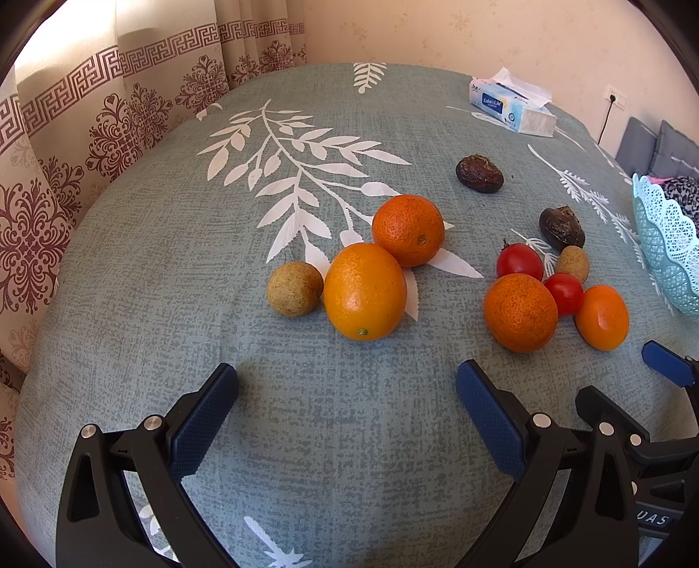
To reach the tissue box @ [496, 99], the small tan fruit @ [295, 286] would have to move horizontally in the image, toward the right.
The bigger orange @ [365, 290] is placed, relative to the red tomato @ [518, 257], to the left in this shot.
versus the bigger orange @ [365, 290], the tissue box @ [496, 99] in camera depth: farther
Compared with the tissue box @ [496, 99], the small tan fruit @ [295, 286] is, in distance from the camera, closer.
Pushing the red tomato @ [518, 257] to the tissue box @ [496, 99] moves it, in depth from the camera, farther
